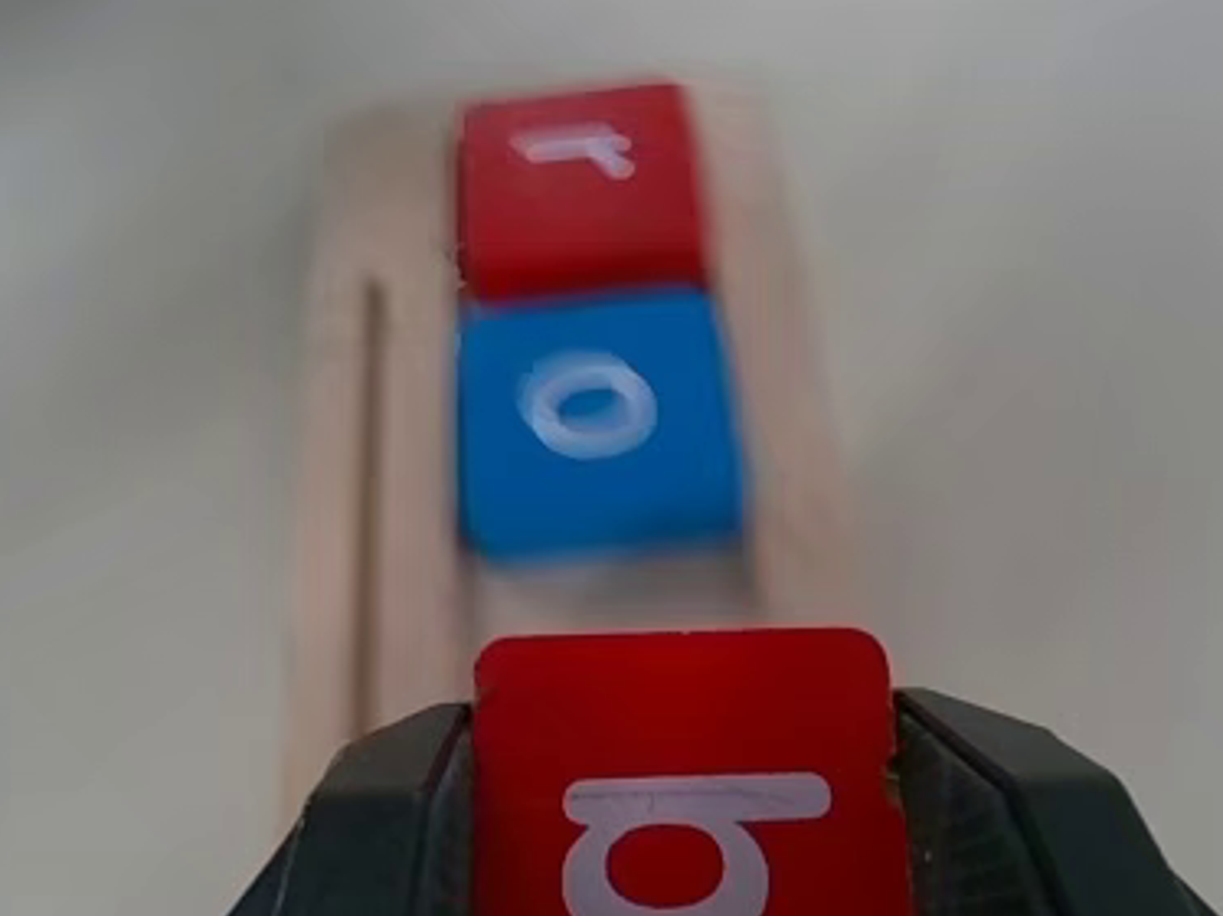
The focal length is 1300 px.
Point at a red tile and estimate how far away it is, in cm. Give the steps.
Location: (577, 184)
Edges: (458, 200), (696, 183)
Apparent size = √((696 − 458)² + (200 − 183)²) = 239 px
Actual size ≈ 2.9 cm
Distance = focal length × actual size / apparent size = 1300 × 2.9 / 239 = 15.8 cm
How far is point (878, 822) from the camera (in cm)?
9.6
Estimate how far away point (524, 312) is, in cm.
14.7
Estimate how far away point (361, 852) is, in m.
0.07
